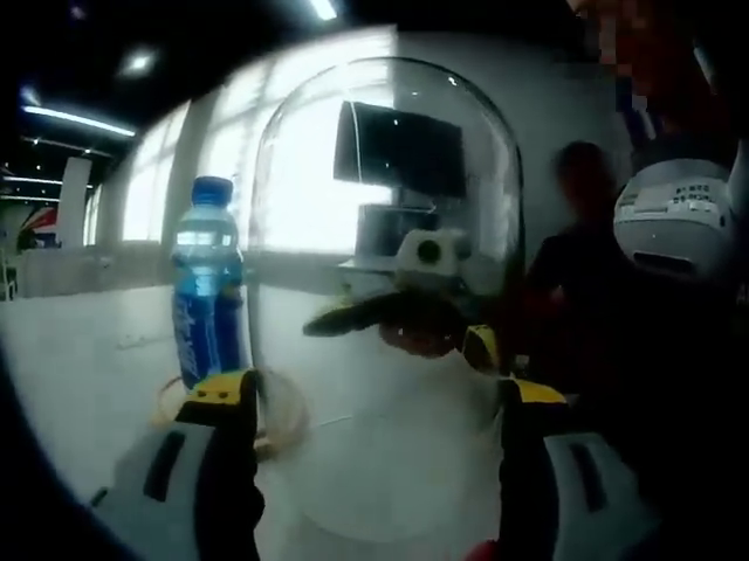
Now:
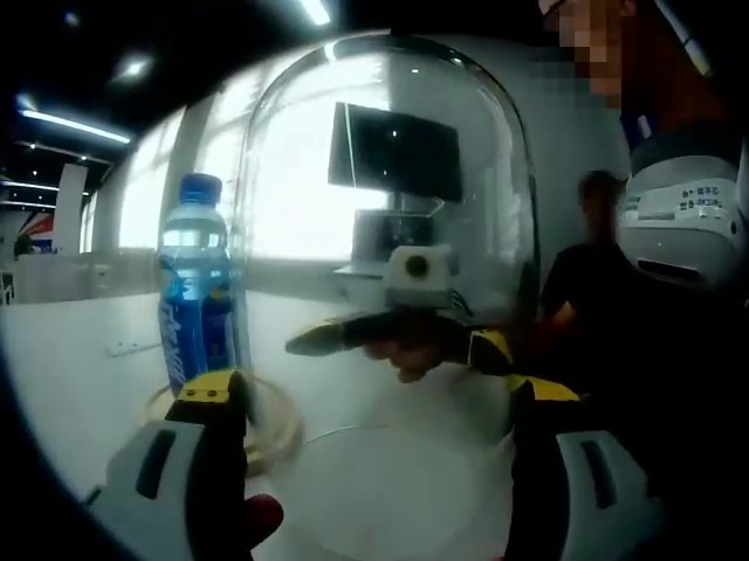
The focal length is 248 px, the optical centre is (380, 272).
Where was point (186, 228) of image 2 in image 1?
[199, 228]
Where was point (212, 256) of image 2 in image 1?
[224, 254]
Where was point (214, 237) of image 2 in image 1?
[227, 237]
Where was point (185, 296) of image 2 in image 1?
[198, 292]
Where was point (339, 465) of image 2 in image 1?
[342, 451]
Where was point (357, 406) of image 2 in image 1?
[359, 396]
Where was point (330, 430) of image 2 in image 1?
[334, 418]
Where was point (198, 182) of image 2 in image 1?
[211, 185]
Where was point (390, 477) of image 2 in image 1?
[389, 463]
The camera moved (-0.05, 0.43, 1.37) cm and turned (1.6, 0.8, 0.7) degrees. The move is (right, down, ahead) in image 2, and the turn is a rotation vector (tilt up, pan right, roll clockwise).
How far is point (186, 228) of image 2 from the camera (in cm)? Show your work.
Same point in image 1: (199, 228)
Lens distortion: too large to triangulate
Depth by eye ≈ 13.6 cm
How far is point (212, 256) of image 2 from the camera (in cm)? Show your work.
Same point in image 1: (224, 254)
Lens distortion: too large to triangulate
Depth by eye ≈ 15.4 cm
